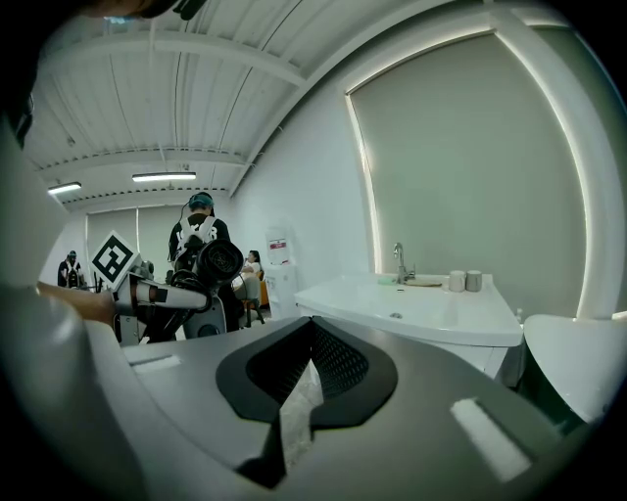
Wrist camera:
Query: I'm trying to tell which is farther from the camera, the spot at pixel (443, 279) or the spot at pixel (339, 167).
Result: The spot at pixel (339, 167) is further.
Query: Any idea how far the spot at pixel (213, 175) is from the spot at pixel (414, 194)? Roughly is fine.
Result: Close to 364 centimeters.
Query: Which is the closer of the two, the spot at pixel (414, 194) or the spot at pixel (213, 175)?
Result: The spot at pixel (414, 194), I think.
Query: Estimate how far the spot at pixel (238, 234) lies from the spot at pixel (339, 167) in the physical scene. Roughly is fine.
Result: Approximately 329 centimeters.
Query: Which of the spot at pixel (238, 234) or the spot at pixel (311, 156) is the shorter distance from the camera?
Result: Looks like the spot at pixel (311, 156).
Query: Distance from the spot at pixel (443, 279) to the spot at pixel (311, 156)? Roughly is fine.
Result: Estimated: 147 centimeters.
